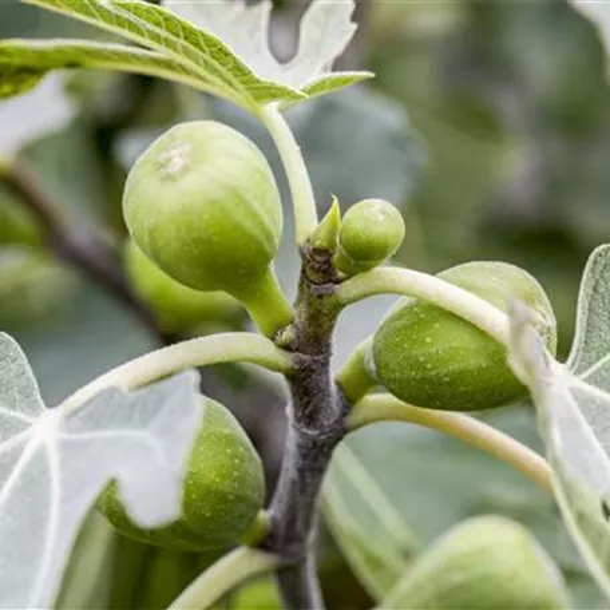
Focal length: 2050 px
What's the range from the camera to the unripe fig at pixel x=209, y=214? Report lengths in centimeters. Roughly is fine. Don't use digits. Forty-four centimetres
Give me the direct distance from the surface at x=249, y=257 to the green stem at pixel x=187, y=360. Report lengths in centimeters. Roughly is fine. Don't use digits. Three centimetres
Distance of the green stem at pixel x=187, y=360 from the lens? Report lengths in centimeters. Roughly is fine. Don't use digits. Forty-six centimetres
